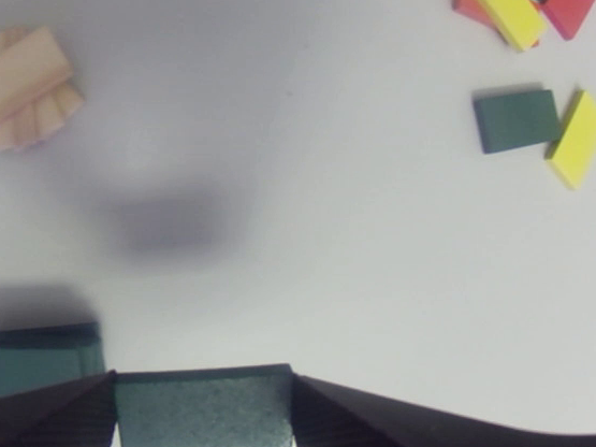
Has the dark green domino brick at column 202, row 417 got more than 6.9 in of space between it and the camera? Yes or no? No.
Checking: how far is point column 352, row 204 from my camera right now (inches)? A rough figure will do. 7 in.
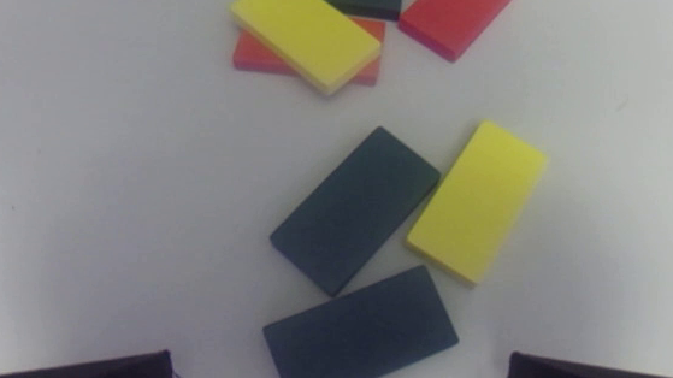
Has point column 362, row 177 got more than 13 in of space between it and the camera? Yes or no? No.
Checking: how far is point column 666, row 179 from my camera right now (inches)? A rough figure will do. 6 in.
